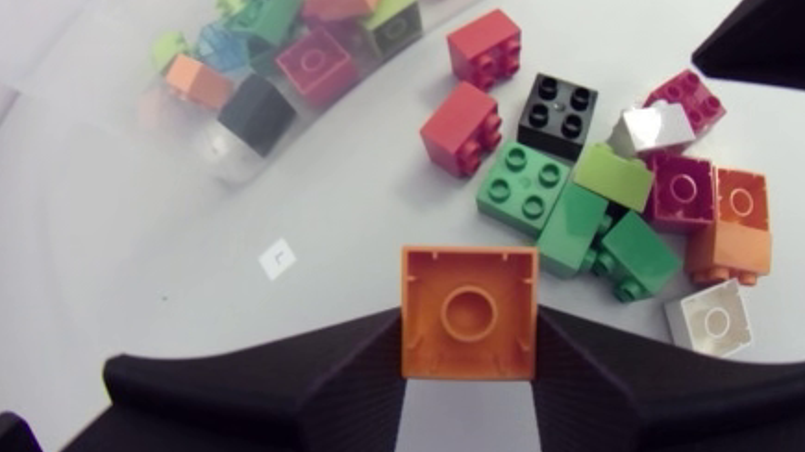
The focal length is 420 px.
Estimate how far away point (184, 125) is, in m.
0.14
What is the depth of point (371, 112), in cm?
21.7
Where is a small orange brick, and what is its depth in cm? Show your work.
Position in the image: (470, 302)
Edges: (402, 313), (535, 313)
Apparent size = 535 - 402 = 133 px
Physical size ≈ 3.2 cm
Distance = focal length * physical size / apparent size = 420 * 3.2 / 133 = 10.1 cm
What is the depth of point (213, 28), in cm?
12.0
